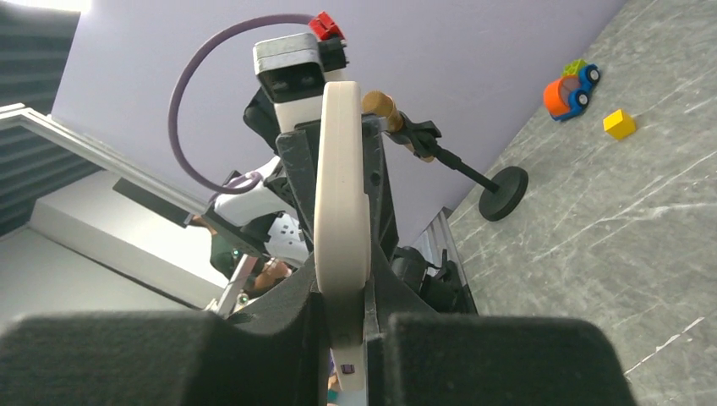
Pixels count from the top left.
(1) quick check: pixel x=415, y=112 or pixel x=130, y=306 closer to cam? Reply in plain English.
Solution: Pixel x=415, y=112 is closer to the camera.
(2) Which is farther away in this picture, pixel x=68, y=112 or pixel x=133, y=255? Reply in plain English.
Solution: Pixel x=133, y=255 is deeper.
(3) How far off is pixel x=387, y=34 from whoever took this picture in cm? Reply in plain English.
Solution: Somewhere near 71.6 centimetres.
